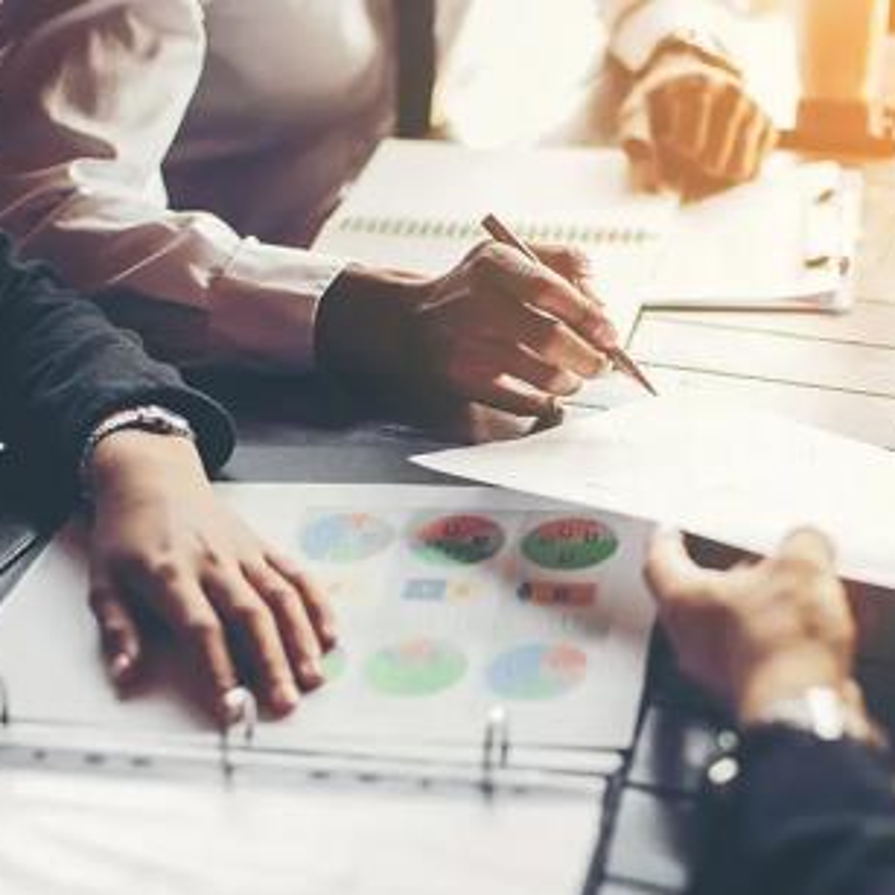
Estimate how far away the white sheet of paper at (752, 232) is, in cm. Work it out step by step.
Endpoints: (659, 247), (857, 246)
True size ≈ 15.5 cm
Apparent size = √((857 - 659)² + (247 - 246)²) = 198 px
Focal length ≈ 1720 px
Depth = focal length × true size / apparent size = 1720 × 15.5 / 198 = 134.6 cm
